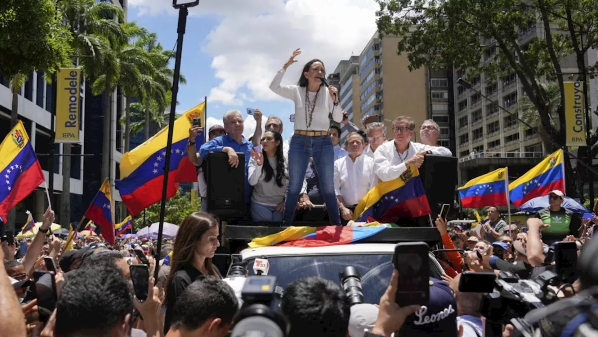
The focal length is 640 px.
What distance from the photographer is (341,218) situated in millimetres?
6438

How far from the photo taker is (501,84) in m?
69.5

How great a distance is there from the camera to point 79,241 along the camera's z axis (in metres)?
17.9

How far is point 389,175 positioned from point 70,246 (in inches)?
255

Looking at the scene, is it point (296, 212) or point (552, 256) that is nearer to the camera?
point (552, 256)

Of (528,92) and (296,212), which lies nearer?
(296,212)

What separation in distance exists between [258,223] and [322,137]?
40.3 inches

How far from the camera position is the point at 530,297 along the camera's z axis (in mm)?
2174

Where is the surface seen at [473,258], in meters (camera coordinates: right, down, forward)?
(1.45, 0.74, 5.32)

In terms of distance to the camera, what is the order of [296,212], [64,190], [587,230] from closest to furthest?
[296,212], [587,230], [64,190]

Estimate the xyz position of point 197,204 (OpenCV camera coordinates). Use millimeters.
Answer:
(-5636, 1982, 35719)

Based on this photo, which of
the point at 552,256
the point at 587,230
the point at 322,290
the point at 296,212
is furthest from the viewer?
the point at 587,230

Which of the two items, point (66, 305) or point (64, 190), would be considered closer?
point (66, 305)

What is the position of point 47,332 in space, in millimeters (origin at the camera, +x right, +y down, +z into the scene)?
(-1091, 710, 2793)

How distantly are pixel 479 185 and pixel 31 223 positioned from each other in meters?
11.1

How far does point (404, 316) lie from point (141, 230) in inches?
896

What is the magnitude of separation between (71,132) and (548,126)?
53.5 ft

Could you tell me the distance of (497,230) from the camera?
35.7 ft

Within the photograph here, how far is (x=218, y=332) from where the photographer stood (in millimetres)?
2594

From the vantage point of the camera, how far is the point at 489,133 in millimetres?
75125

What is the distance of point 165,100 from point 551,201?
44047mm

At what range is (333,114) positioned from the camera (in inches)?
248

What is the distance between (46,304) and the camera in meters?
2.92
